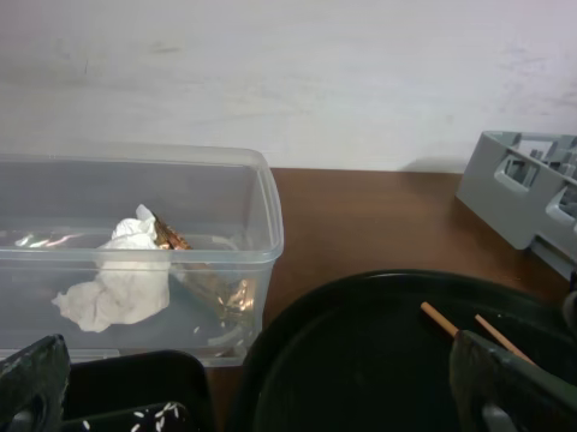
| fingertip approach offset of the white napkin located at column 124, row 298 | 0.13 m |
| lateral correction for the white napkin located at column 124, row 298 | left |
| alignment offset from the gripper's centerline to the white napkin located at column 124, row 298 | left 0.09 m / down 0.09 m |
